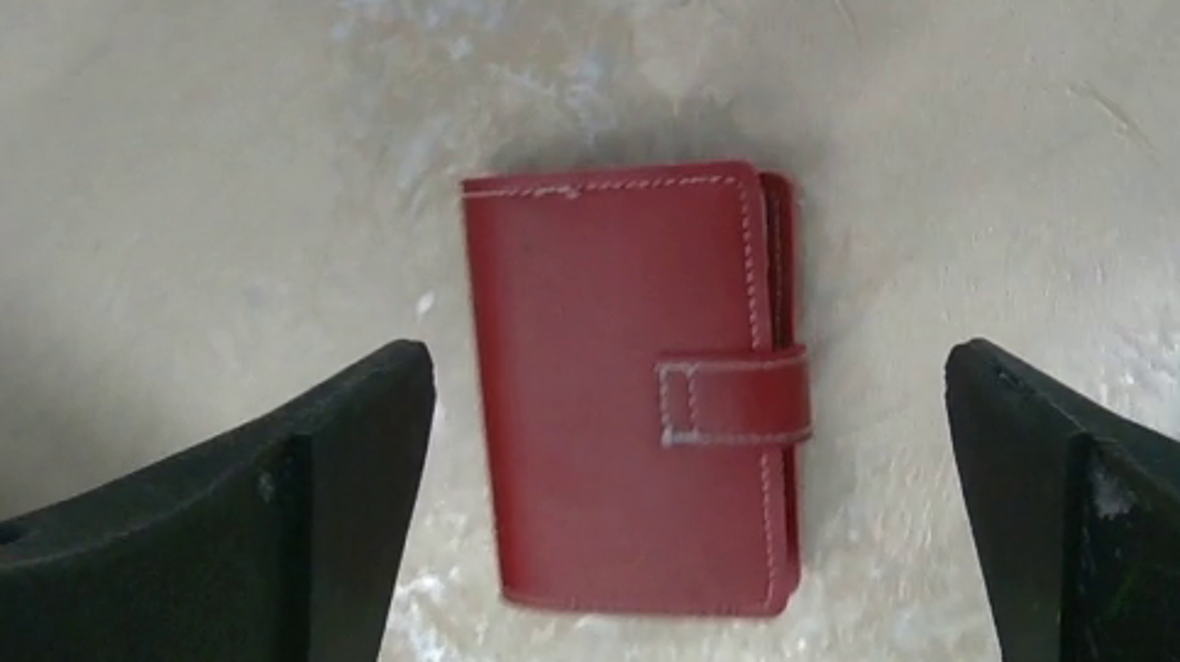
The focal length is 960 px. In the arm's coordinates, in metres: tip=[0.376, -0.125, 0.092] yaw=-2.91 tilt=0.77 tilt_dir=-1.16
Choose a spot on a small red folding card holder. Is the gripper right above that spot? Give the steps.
Small red folding card holder: pixel (643, 370)
Spot straight below the gripper: (737, 294)
Gap right in the image ≈ -0.022 m
Gap up in the image ≈ -0.018 m
Image right, in the arm's axes = (cos(yaw), sin(yaw)) = (cos(-2.91), sin(-2.91)) = (-0.973, -0.230)
Image up, in the arm's axes = (-sin(yaw), cos(yaw)) = (0.230, -0.973)
Move = gap right * image right + gap up * image up = -0.022 * (-0.973, -0.230) + (-0.018) * (0.230, -0.973) = (0.017, 0.023) m
Target = tip + move = (0.376, -0.125) + (0.017, 0.023) = (0.393, -0.102) m
Length of the move = sqrt(0.017^2 + 0.023^2) = 0.029 m
Lined up (within 0.02 m)? 0.029 >= 0.02, so no
